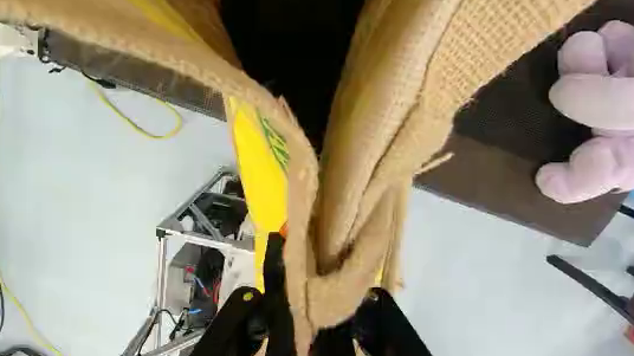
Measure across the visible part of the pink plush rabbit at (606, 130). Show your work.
Real size ≈ 26.1 cm
Edge pixels: (606, 24), (606, 192)
Size in pixels = 192 - 24 = 168 px
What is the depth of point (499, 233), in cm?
129.4
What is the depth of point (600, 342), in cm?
148.7
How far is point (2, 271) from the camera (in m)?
1.404
